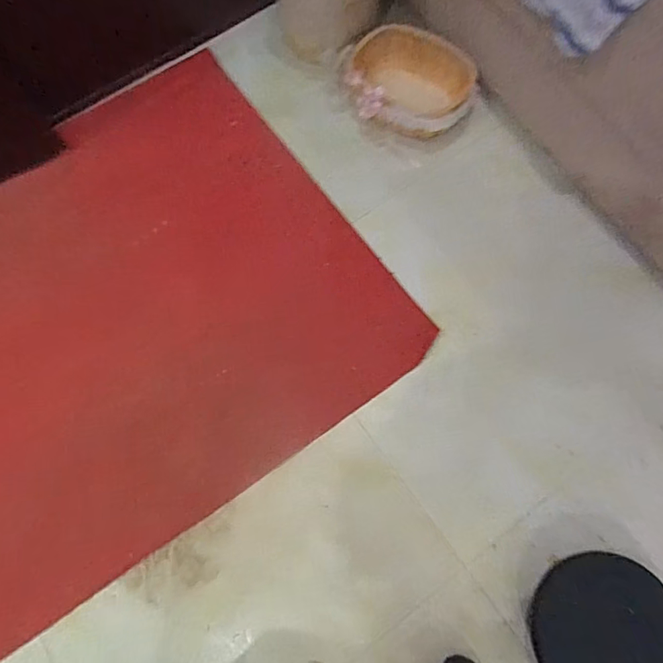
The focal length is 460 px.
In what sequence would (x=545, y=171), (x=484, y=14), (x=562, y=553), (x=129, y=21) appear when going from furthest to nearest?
1. (x=129, y=21)
2. (x=545, y=171)
3. (x=484, y=14)
4. (x=562, y=553)

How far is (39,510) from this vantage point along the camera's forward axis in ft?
3.535

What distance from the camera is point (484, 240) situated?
116.6 cm

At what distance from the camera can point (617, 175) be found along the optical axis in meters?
1.051

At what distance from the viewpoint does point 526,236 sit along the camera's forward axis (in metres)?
1.157

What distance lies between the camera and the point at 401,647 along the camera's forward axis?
926 mm

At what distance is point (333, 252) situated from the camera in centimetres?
119.0

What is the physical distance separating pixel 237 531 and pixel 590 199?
3.714ft

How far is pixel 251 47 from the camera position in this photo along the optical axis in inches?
52.91

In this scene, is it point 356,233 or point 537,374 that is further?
point 356,233

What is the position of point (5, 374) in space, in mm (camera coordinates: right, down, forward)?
(-826, 108, 1172)

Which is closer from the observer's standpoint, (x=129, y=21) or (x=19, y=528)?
(x=19, y=528)

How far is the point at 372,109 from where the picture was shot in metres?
1.184

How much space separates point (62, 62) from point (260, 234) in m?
0.849

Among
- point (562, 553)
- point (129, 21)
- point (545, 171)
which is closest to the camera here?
point (562, 553)

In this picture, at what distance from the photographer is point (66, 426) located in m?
1.138

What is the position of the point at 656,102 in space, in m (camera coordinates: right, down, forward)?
(0.624, -0.440, 0.888)

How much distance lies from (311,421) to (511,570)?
530 mm

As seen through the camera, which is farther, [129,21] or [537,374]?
[129,21]

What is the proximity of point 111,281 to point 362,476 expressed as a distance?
31.98 inches

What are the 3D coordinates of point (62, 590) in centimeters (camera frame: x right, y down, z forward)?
(-59.3, 57.1, 102.2)

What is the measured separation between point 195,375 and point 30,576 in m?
0.557

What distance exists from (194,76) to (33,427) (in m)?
1.043
